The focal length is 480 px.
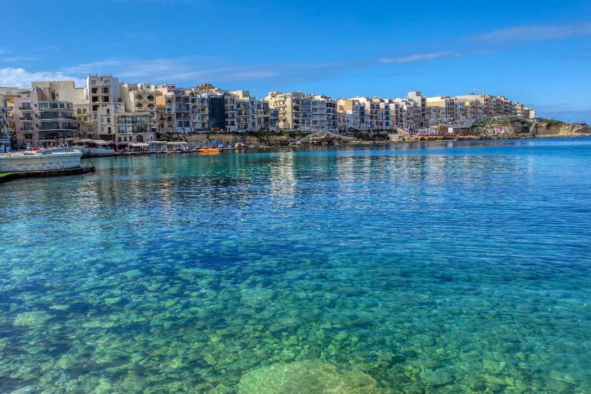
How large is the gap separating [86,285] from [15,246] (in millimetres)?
7569

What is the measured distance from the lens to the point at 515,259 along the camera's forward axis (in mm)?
15492

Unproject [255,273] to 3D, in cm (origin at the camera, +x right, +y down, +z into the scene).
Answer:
(-124, 237, 1478)

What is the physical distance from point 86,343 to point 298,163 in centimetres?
6265

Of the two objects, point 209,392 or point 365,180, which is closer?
point 209,392

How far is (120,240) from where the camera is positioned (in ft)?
65.9

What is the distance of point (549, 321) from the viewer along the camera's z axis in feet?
35.2

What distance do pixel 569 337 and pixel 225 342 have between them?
7.16 m

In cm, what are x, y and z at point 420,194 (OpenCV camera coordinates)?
(855, -20, 3278)

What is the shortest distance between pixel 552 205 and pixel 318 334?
21.2 m

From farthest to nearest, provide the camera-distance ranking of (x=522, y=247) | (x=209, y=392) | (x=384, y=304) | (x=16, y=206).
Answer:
(x=16, y=206) → (x=522, y=247) → (x=384, y=304) → (x=209, y=392)

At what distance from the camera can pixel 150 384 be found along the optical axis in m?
8.53

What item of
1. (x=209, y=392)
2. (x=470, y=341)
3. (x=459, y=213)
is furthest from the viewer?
(x=459, y=213)

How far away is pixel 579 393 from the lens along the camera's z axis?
314 inches

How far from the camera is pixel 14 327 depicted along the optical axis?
11.1 m

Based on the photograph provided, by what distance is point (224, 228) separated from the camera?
2203cm

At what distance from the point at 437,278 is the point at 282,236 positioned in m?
7.79

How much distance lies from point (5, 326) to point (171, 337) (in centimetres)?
409

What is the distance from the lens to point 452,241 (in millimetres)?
18109

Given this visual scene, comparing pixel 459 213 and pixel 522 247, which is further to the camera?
pixel 459 213

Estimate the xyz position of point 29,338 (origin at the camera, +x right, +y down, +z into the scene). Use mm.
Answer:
(-5814, 3093, 10477)

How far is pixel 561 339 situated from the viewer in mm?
9859

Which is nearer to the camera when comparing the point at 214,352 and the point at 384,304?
the point at 214,352
